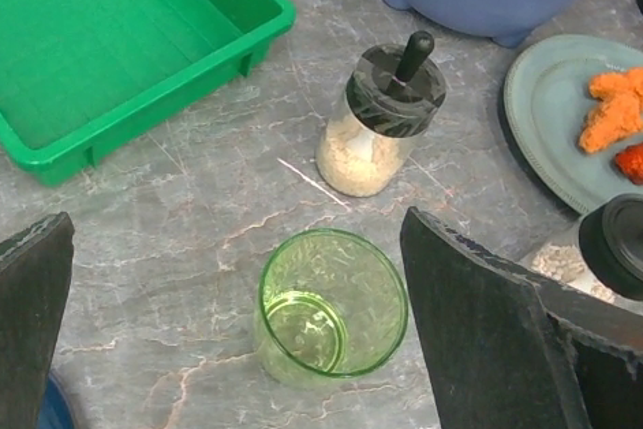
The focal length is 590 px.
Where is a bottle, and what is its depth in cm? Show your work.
Pixel: (391, 100)
Opposite edges: (345, 88), (418, 134)
Span in pixels = sqrt((418 - 345)**2 + (134 - 88)**2) = 86 px
Actual span ~ 5.6 cm
Depth = focal length * actual span / span in pixels = 590 * 5.6 / 86 = 38.4 cm
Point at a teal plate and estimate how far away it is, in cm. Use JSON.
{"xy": [556, 66], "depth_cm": 54.9}
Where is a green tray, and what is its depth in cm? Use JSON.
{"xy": [89, 11], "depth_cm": 51.6}
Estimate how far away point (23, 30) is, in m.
0.495
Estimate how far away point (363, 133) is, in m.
0.398
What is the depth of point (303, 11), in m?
0.560
